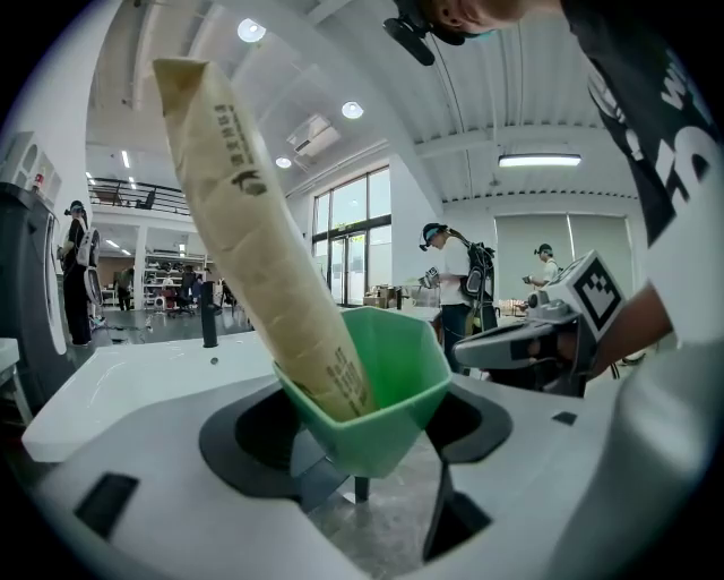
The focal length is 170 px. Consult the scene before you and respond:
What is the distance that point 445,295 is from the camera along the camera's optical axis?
1.196m

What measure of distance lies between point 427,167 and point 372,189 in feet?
10.395

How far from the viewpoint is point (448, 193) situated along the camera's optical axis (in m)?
2.987

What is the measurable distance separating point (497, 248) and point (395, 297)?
2449 mm

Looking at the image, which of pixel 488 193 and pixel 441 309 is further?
pixel 488 193

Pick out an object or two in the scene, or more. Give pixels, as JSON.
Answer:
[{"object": "green tapered plastic cup", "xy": [379, 391]}, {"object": "tan paper-wrapped tube", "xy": [255, 228]}]

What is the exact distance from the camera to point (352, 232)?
534.3cm

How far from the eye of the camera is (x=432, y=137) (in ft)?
5.486

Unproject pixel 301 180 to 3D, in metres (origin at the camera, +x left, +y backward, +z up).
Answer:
(2.288, -5.722, 4.177)

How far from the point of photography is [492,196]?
282.6cm

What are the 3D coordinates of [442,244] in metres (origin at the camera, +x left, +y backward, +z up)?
(-0.608, -1.179, 0.337)

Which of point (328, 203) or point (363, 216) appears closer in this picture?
point (363, 216)

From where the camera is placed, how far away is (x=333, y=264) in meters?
5.899

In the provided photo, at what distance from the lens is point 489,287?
103.6 cm

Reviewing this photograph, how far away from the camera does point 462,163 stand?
2069 mm

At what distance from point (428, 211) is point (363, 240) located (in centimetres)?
216.5

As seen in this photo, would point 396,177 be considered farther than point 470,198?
Yes

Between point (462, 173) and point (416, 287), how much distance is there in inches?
90.66
